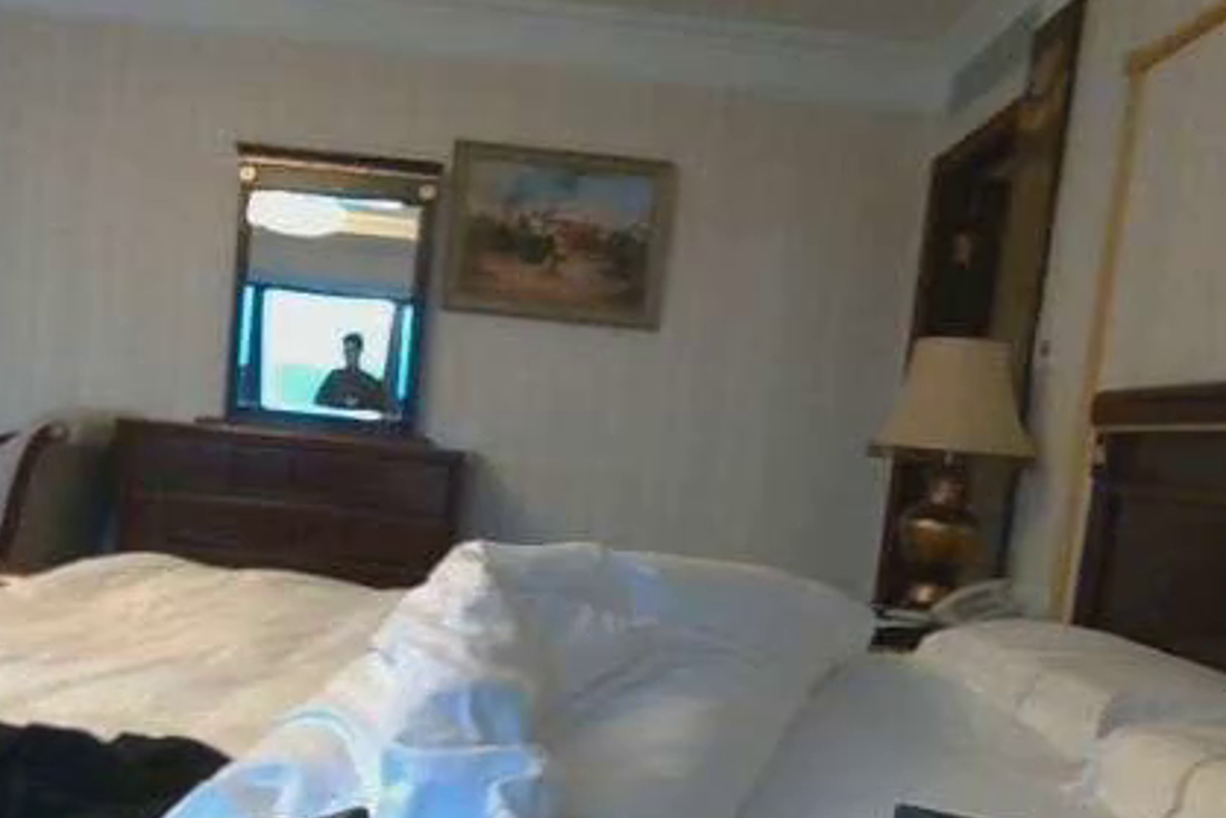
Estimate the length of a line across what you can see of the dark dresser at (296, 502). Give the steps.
Actual size ~ 113.2 cm
Edges: (118, 485), (457, 519)
Apparent size = sqrt((457 - 118)**2 + (519 - 485)**2) = 341 px
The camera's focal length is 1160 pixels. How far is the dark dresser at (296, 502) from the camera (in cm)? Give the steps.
Depth = focal length * actual size / apparent size = 1160 * 113.2 / 341 = 385.1 cm
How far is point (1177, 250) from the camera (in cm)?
244.4
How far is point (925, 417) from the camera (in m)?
2.97
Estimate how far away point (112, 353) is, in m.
4.27
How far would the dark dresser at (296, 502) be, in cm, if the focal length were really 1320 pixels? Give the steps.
Depth = focal length * actual size / apparent size = 1320 * 113.2 / 341 = 438.2 cm
